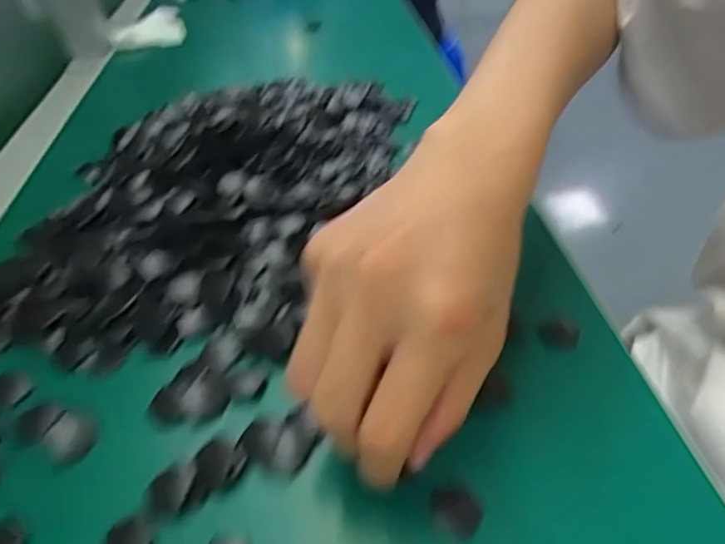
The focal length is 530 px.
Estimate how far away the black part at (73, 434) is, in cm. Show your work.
Opposite edges: (92, 418), (51, 462)
True size ~ 2.6 cm
Size in the image = sqrt((92 - 51)**2 + (462 - 418)**2) = 60 px
Depth = focal length * true size / size in the image = 530 * 2.6 / 60 = 23.0 cm
